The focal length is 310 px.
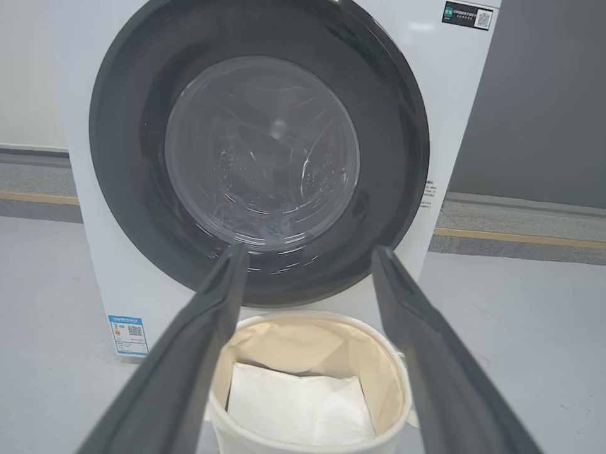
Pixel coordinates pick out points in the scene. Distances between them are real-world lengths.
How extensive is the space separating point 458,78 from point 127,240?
60.3cm

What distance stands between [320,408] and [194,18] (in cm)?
66.0

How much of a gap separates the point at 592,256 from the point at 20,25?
250.3 centimetres

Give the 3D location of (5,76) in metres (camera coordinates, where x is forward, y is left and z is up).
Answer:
(1.246, 1.204, 0.609)

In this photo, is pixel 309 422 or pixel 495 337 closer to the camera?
pixel 309 422

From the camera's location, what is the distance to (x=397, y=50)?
374 mm

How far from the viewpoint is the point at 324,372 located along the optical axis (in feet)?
2.156

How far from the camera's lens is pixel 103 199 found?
20.95 inches

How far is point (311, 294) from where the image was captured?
1.836 ft

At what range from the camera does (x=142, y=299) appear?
640mm

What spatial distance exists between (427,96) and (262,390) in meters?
0.578

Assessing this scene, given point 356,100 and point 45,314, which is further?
point 45,314

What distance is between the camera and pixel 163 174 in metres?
0.516

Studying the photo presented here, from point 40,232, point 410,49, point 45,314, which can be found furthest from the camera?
point 40,232

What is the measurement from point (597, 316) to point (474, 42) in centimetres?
112.9

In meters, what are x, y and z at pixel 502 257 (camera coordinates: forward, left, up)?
(1.297, -0.866, -0.135)

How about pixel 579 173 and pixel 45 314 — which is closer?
pixel 45 314

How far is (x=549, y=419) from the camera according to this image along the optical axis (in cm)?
67.2

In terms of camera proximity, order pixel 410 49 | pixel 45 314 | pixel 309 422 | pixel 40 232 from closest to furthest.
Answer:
pixel 410 49, pixel 309 422, pixel 45 314, pixel 40 232

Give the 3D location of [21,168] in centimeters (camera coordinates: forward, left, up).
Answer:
(137.4, 122.2, 25.7)

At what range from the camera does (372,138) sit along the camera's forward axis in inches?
17.70

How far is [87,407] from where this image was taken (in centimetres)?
64.5

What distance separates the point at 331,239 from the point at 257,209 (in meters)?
0.149
